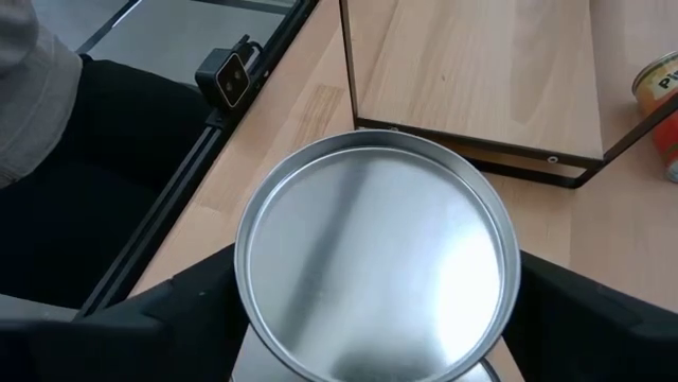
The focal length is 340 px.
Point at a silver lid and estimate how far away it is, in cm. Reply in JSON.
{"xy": [377, 256], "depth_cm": 8.7}
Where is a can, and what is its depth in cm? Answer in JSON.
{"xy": [655, 83], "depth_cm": 30.0}
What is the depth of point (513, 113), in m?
0.29
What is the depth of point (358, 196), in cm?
9.6
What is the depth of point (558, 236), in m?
0.28
